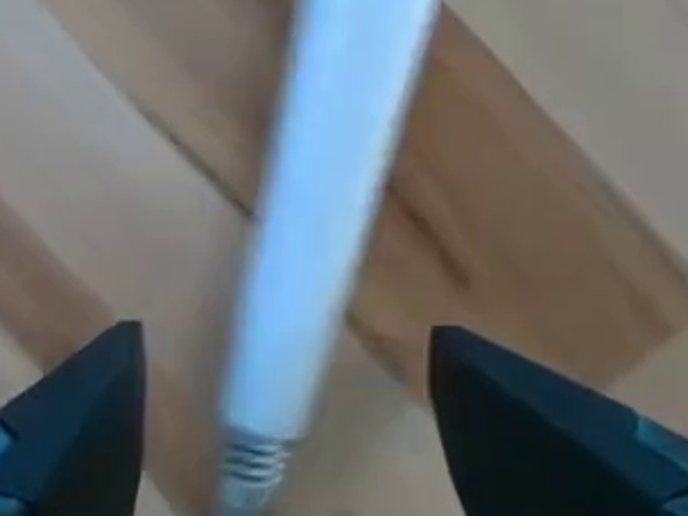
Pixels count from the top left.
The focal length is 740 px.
depth at the spot at (238, 293) = 11.2 centimetres
depth at the spot at (263, 139) = 10.8 centimetres
camera-to-spot at (87, 143) distance = 10.8 centimetres
sensor-to-spot at (494, 349) distance = 9.8 centimetres
